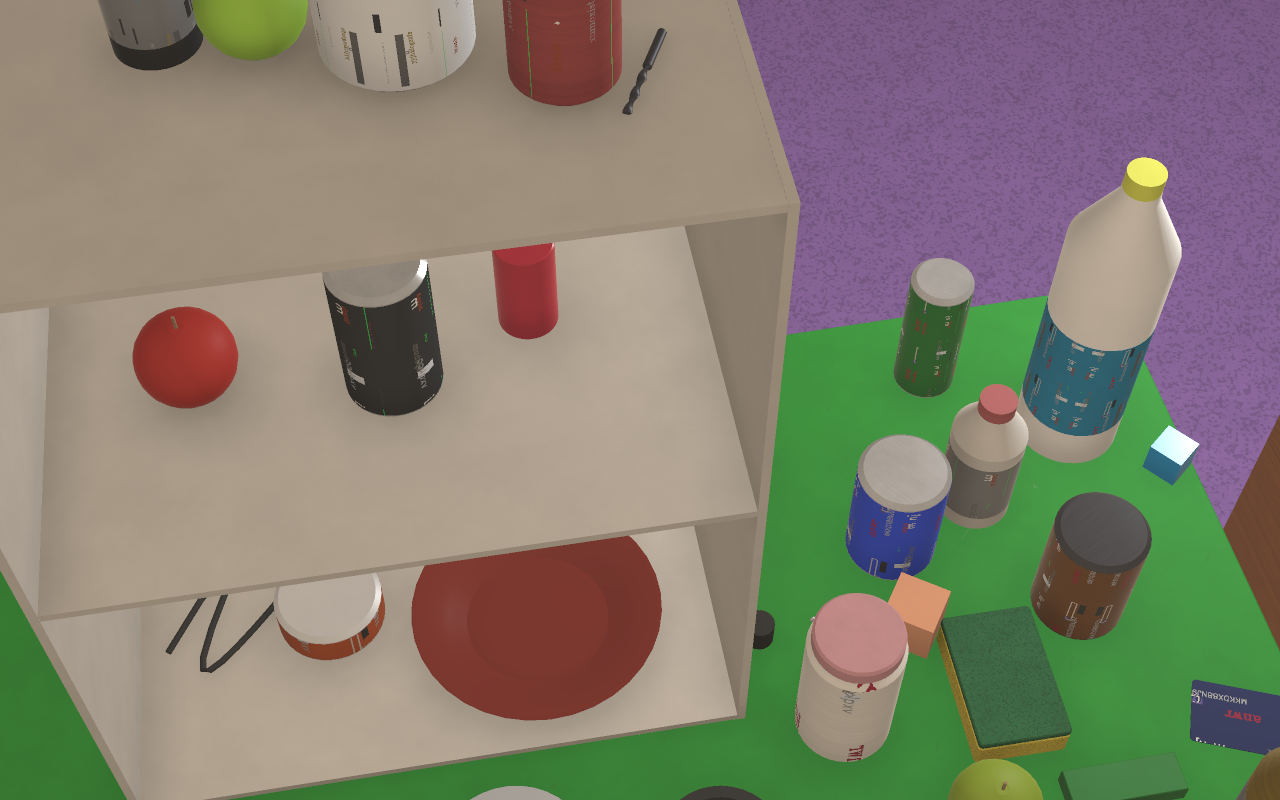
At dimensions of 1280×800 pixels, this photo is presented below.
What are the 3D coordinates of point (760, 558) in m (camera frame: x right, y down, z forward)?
(0.081, 0.107, 1.176)

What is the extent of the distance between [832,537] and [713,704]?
18.9 cm

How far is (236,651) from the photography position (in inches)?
54.68

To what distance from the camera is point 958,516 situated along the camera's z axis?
4.801ft

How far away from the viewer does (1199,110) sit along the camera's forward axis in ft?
9.428

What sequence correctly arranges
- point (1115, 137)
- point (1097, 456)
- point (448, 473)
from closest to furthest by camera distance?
point (448, 473)
point (1097, 456)
point (1115, 137)

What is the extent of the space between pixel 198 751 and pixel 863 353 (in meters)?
0.669

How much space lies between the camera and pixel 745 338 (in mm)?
1086

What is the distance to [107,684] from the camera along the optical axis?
1252mm

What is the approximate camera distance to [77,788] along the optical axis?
132.8cm

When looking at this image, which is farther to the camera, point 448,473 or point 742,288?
point 448,473

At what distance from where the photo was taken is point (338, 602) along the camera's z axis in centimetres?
137.8

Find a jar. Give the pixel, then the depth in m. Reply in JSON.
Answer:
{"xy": [851, 677], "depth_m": 1.236}

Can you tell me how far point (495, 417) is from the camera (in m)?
1.175

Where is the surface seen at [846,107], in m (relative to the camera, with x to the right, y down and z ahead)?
(0.339, -0.481, 2.877)

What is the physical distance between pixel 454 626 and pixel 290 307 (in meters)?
0.311

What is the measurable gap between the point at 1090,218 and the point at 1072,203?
4.801 feet

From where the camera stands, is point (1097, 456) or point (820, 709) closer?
point (820, 709)
